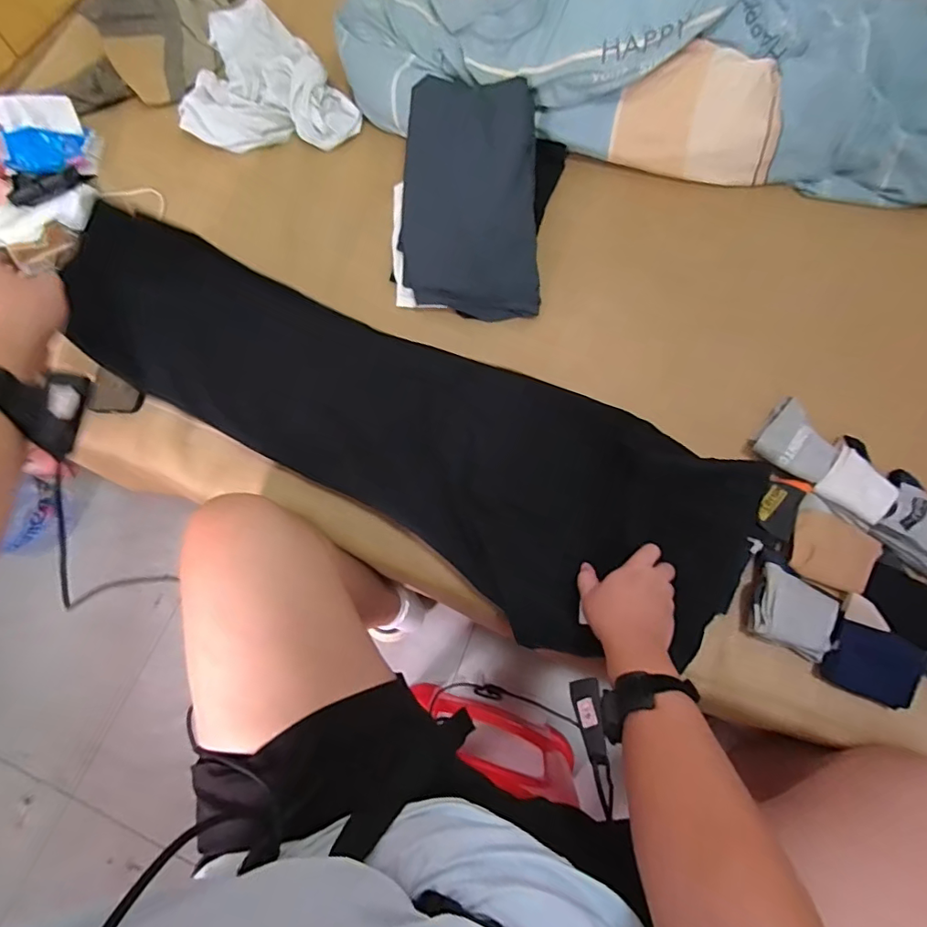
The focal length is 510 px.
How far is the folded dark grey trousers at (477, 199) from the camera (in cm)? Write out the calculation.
Opposite edges: (470, 85), (470, 317)
Physical size ≈ 33.8 cm
Size in the image = 317 - 85 = 232 px
Distance = focal length * physical size / size in the image = 510 * 33.8 / 232 = 74.3 cm
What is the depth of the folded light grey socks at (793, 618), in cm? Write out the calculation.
Opposite edges: (752, 592), (834, 632)
Physical size ≈ 10.3 cm
Size in the image = sqrt((834 - 752)^2 + (632 - 592)^2) = 91 px
Distance = focal length * physical size / size in the image = 510 * 10.3 / 91 = 57.7 cm
